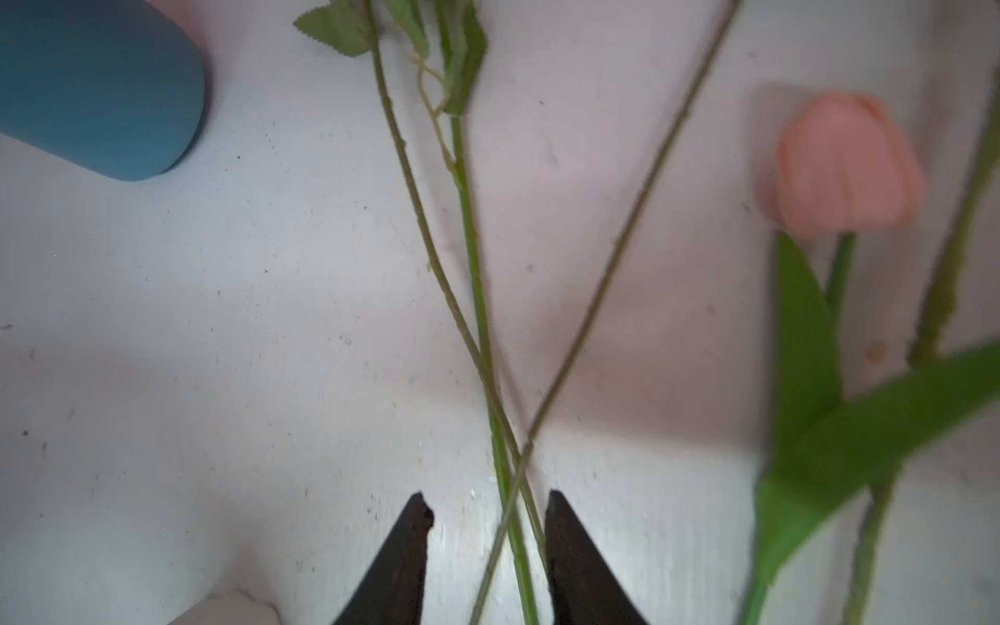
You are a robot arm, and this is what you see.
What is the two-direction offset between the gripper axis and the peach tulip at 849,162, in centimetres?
Right by 11.8 centimetres, up by 7.8 centimetres.
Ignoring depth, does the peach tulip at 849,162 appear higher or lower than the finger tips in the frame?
Higher.
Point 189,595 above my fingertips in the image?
No.
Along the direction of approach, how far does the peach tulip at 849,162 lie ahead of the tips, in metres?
0.060 metres.
